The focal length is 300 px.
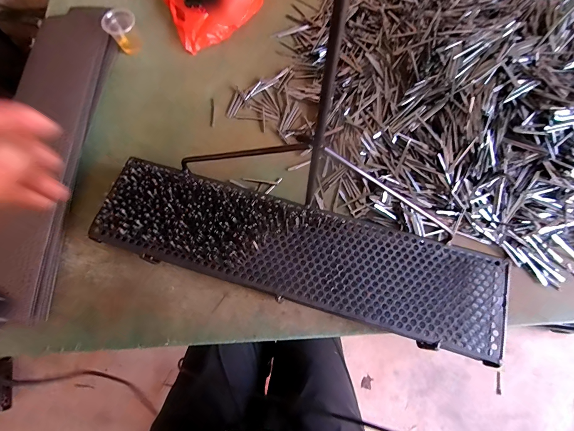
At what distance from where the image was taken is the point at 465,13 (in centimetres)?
54.9

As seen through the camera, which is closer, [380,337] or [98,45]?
[98,45]

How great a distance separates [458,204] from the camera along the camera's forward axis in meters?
0.486

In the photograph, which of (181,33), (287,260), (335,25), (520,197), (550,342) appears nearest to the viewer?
(335,25)

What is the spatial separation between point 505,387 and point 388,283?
0.840 meters

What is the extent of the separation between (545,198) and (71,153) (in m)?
0.806

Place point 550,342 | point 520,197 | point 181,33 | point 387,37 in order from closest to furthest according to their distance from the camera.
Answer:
point 520,197 < point 387,37 < point 181,33 < point 550,342

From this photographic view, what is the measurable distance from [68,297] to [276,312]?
337mm

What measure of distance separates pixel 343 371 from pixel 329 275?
193 mm

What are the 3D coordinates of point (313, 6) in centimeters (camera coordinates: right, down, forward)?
(6.1, -47.8, 68.8)

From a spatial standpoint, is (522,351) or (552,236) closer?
(552,236)

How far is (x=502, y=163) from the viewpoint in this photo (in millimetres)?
477

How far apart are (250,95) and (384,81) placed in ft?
0.857

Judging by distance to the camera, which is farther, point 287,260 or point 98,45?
point 98,45

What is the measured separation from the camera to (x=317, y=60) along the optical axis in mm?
620

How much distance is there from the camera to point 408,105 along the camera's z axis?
51.3 centimetres

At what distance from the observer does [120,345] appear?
460 mm

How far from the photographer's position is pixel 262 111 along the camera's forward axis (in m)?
0.602

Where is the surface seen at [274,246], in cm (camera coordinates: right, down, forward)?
(-1.9, 4.7, 44.9)

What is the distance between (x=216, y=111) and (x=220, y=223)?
0.280m

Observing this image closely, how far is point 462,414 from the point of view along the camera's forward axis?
918 millimetres

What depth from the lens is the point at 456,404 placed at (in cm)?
92.9

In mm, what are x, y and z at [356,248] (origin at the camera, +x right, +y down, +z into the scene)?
(102, 48, 445)
